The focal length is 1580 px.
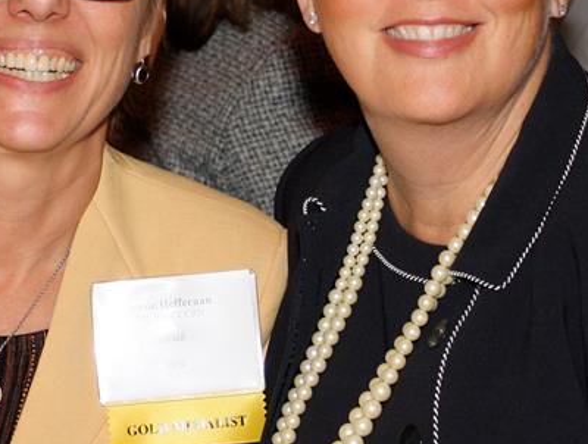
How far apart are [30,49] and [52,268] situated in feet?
0.97

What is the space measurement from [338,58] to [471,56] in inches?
6.6

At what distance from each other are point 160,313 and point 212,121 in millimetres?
1319

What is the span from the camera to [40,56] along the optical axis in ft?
6.30

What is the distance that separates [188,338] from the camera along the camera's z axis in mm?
1861

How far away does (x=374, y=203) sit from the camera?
2.03m

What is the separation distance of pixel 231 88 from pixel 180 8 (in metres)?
0.22

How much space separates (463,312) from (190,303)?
0.32m

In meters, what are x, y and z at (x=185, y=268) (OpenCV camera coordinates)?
(-0.14, 0.06, 1.98)

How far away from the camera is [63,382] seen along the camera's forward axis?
188cm

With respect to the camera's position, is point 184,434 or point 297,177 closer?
point 184,434

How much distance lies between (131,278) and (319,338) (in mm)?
245

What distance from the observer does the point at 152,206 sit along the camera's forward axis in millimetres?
2030

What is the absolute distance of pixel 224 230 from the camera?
6.60 ft

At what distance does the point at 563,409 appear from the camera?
167 centimetres

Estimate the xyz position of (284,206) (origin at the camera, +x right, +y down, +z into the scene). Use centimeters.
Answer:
(-1, -2, 221)

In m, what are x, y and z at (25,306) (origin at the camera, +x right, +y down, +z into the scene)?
(-0.34, 0.11, 1.99)

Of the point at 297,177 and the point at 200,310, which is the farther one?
the point at 297,177

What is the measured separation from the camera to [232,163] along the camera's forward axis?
10.3 ft

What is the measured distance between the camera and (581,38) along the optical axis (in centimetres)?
337
